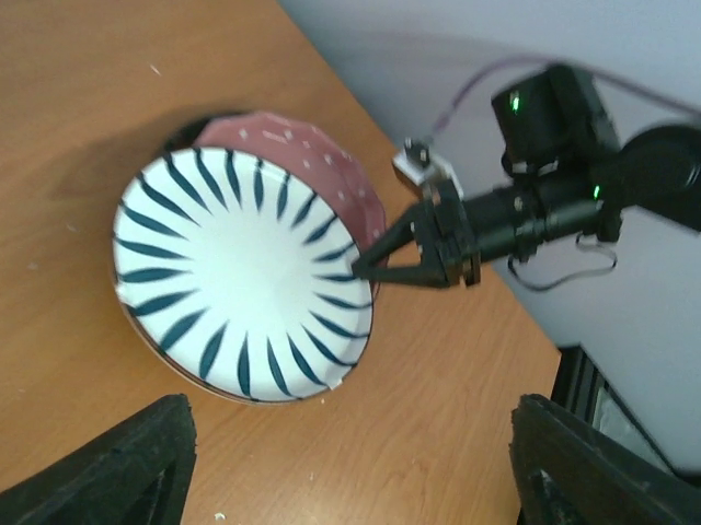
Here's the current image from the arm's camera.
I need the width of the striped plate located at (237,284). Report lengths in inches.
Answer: 7.8
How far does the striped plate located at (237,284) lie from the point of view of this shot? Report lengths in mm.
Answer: 314
